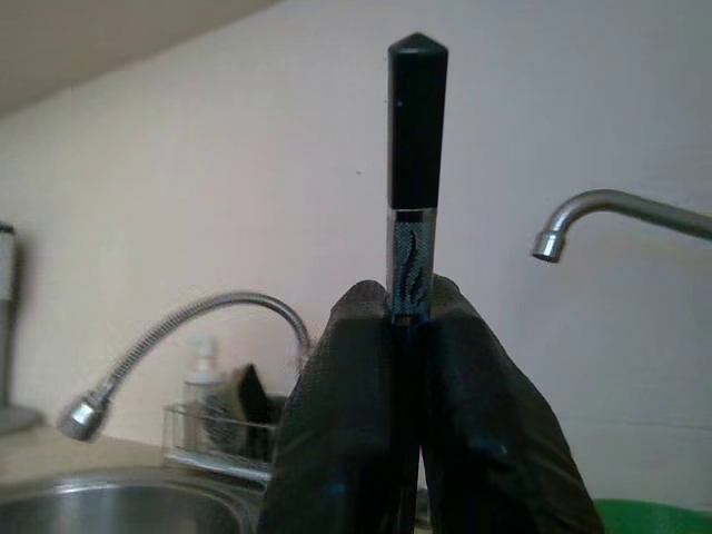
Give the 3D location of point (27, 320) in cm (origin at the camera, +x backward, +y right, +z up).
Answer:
(-94.1, -69.3, -12.3)

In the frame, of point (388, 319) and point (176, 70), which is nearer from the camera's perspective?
point (388, 319)

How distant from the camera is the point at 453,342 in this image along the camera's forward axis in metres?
0.071

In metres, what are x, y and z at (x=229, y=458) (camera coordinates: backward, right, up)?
(-0.589, -0.167, -0.258)

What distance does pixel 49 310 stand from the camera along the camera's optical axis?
0.906 meters

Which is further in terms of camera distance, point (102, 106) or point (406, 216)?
point (102, 106)

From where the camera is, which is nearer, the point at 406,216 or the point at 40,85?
the point at 406,216

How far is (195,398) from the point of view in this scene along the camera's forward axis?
0.647 metres

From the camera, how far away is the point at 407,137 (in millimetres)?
71

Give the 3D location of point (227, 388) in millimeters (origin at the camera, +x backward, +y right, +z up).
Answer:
(-580, -167, -163)

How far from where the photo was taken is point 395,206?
7.5cm

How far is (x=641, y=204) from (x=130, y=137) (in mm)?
853

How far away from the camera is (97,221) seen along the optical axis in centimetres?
86.8

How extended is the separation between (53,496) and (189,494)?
16.7 centimetres

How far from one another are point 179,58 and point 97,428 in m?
0.676

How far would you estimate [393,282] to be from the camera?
0.078m

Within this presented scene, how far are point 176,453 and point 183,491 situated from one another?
0.070m

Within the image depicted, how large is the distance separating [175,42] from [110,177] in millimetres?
284

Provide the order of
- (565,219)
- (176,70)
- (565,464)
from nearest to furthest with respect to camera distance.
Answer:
(565,464)
(565,219)
(176,70)

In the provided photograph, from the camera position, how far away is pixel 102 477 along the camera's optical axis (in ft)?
1.943

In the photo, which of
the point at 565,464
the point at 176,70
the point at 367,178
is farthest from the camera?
the point at 176,70

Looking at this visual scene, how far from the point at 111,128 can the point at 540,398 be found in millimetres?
1006

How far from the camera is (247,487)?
56.4 cm
